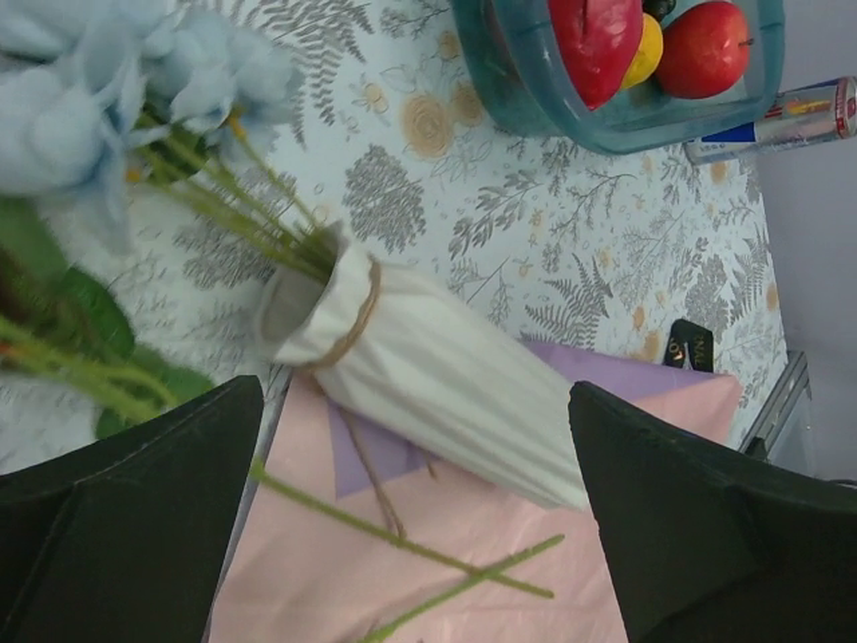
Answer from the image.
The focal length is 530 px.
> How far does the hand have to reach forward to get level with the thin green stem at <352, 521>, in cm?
2.6 cm
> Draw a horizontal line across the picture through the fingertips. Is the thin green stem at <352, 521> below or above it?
below
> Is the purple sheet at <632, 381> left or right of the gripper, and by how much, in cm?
19.0 cm to the right
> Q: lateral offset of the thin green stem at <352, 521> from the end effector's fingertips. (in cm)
3.7 cm to the left
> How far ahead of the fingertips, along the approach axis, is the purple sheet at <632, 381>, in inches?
7.0 in
